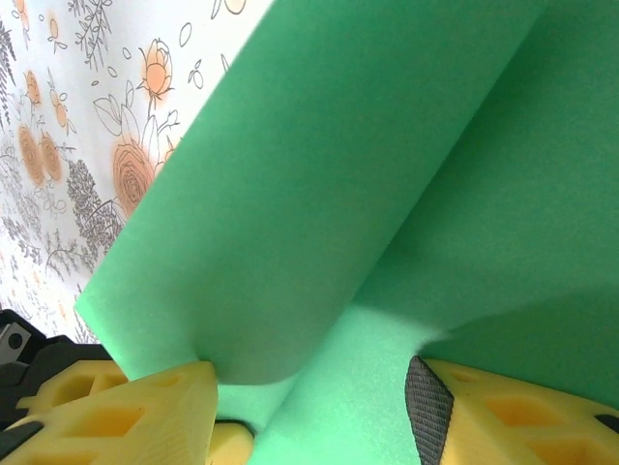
Question: I'd like the distance from the camera to the surface at x=361, y=138.
Answer: 6.4 cm.

Question: how far away is the surface at x=445, y=189 from the camera in this shot
Answer: 7.6 cm.

Question: What's the distance from my viewpoint to the surface at x=515, y=324?
Answer: 7.4 cm.

Question: Compute the depth of the surface at x=36, y=263 in camera coordinates.
Answer: 32.7 cm.

Question: camera to the surface at x=422, y=273 distance pls
Answer: 8.4 cm.

Question: What's the distance between the surface at x=36, y=263 and the surface at x=515, y=324?
Answer: 37.8 cm.

Question: What's the depth to the surface at x=332, y=155?
Answer: 6.6 cm.

